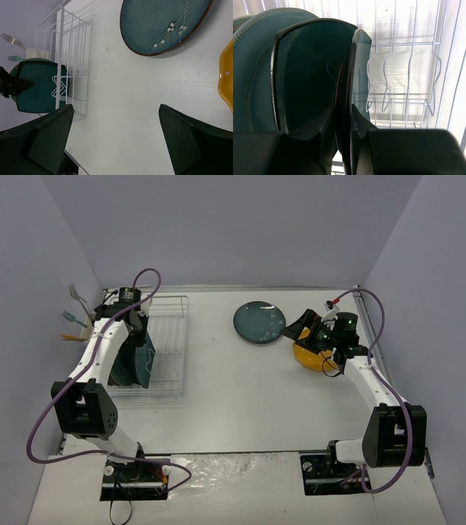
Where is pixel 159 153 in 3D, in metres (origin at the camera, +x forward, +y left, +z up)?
(0.301, -0.095, -0.140)

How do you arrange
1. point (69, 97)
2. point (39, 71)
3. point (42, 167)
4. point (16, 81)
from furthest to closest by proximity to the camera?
1. point (69, 97)
2. point (39, 71)
3. point (16, 81)
4. point (42, 167)

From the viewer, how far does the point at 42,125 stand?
90 mm

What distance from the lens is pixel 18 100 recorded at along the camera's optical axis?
50.9 cm

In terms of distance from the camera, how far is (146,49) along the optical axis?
308mm

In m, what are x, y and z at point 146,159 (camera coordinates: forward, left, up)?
(0.327, -0.072, -0.167)

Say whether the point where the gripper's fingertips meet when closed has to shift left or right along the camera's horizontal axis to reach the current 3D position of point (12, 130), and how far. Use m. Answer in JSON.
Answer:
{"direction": "left", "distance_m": 0.057}

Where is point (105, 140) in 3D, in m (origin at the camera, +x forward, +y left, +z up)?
(0.442, 0.029, -0.164)

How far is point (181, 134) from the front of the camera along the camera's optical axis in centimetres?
9.5

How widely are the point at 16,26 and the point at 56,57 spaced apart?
229 millimetres

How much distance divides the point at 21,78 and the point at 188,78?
0.518m

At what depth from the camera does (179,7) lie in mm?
269

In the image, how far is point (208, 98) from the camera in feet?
0.777

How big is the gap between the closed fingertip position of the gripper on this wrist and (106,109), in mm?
297

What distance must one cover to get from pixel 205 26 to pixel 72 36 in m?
0.532

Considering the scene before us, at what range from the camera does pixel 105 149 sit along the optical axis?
1.456 ft

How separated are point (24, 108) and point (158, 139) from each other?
478 millimetres

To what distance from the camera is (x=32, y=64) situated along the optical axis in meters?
0.523

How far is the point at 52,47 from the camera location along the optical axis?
0.792m

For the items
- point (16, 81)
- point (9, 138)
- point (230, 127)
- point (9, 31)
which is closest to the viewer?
point (9, 138)

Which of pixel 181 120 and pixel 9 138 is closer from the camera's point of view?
pixel 9 138

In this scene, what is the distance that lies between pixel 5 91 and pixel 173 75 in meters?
0.501

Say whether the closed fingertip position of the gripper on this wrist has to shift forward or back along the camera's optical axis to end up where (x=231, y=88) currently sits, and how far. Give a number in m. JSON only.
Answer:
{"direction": "forward", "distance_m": 0.057}

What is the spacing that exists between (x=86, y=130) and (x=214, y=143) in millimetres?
510

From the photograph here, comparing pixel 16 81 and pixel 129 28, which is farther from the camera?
pixel 16 81

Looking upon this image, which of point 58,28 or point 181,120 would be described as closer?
point 181,120

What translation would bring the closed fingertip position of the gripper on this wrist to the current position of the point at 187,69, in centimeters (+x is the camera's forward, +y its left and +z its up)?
(11.5, -13.4, 5.3)
